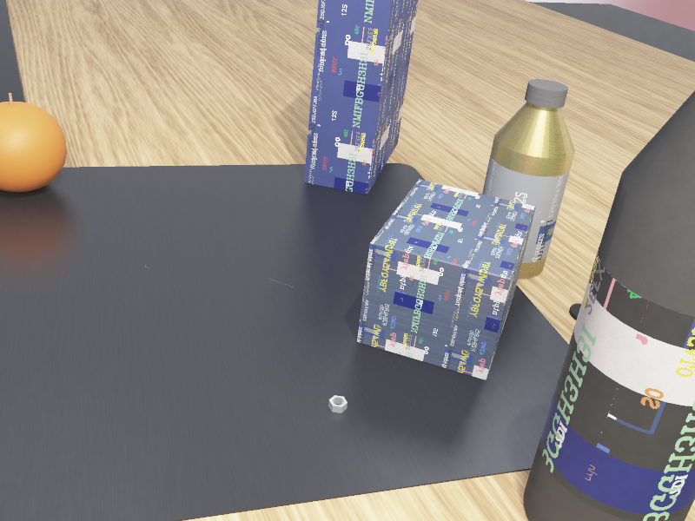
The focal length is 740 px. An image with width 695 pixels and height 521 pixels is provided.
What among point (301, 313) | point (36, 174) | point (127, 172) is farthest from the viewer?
point (127, 172)

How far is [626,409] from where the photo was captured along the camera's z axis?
0.314 meters

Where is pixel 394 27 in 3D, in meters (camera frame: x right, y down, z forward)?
(0.043, -0.211, 0.669)

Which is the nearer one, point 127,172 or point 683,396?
point 683,396

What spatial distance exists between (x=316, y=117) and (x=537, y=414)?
14.16 inches

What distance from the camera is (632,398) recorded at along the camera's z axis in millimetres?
311

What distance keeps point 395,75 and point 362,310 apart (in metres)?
0.326

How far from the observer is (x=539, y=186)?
1.847 feet

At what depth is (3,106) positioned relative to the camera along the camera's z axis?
24.29 inches

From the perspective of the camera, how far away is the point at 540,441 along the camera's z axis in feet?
1.232

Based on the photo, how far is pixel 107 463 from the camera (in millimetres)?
387

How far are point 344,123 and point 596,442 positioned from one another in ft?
1.412

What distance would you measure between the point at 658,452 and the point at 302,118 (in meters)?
0.661

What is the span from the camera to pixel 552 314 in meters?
0.563

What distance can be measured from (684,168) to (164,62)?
897 millimetres

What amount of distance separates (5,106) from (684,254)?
0.549 meters

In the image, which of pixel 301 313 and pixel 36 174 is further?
pixel 36 174

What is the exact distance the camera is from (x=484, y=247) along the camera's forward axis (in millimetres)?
474

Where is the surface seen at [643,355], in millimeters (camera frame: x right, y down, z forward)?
(120, 39, 301)

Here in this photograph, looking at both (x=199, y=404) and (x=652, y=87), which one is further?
(x=652, y=87)

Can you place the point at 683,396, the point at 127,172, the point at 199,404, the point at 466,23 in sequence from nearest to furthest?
the point at 683,396 < the point at 199,404 < the point at 127,172 < the point at 466,23

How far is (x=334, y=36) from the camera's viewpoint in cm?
65.3

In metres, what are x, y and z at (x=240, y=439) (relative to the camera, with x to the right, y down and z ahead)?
(-0.060, 0.100, 0.412)
